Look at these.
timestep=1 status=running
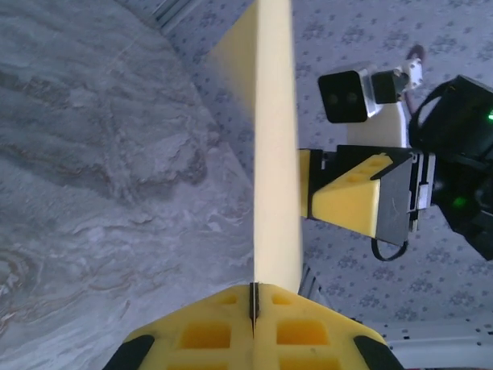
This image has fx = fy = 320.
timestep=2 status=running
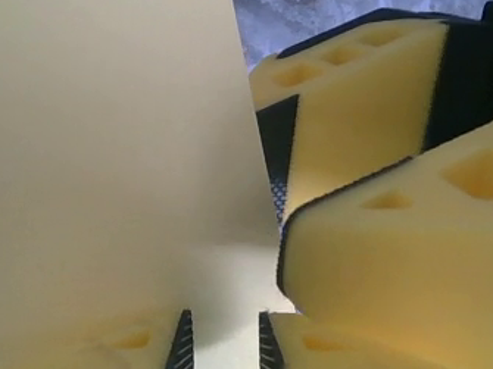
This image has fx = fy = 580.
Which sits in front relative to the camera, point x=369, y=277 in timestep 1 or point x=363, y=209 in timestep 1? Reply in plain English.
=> Pretty sure it's point x=363, y=209 in timestep 1.
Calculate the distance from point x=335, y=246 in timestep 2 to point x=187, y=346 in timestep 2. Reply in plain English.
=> Somewhere around 1.0 inches.
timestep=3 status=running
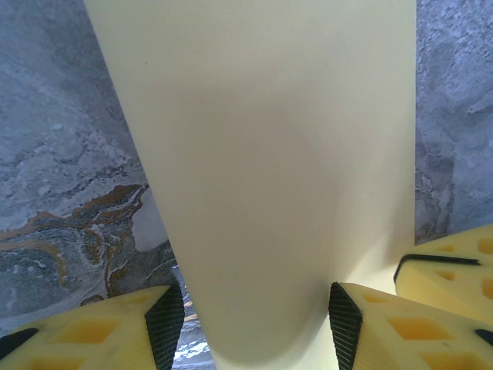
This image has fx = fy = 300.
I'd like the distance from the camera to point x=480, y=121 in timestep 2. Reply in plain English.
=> About 5.7 inches.
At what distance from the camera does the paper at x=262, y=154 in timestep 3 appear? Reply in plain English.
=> It's about 3.3 inches away.
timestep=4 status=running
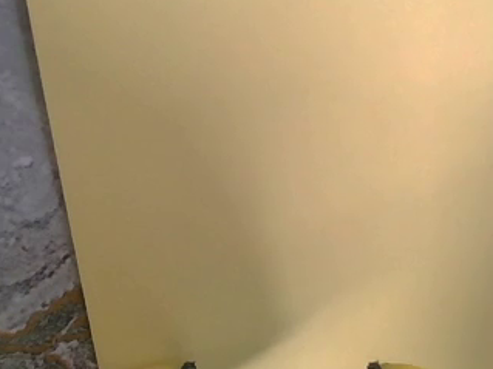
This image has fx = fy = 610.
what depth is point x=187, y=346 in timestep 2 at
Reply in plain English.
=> I'd say 3.3 inches.
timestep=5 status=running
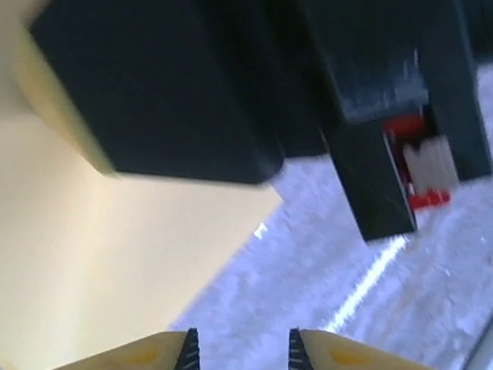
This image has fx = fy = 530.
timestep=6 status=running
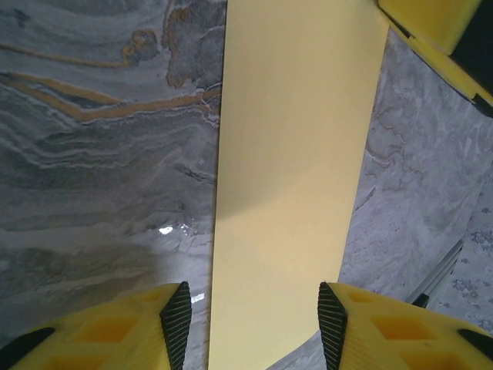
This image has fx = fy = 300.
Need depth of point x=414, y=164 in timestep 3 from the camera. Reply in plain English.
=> Somewhere near 4.2 inches.
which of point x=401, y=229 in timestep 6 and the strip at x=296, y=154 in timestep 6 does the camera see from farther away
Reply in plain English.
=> Point x=401, y=229 in timestep 6.
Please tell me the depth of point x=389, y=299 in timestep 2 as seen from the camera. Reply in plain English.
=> Maybe 3.1 inches.
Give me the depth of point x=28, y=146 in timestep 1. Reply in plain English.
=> Roughly 13.8 inches.
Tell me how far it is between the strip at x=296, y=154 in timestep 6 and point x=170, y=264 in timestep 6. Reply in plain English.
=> 2.6 inches or so.
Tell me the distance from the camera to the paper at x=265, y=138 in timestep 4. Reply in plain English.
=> Approximately 3.8 inches.
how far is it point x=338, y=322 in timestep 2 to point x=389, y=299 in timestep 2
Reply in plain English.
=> The distance is about 0.3 inches.
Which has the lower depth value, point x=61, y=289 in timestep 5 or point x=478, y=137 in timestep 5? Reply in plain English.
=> Point x=478, y=137 in timestep 5 is the nearer one.
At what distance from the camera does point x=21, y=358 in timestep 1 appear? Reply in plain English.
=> It's roughly 10.3 inches from the lens.
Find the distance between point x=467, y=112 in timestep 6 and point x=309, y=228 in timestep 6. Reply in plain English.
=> Close to 9.6 inches.
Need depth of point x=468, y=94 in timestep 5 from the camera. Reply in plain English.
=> Its depth is about 2.7 inches.
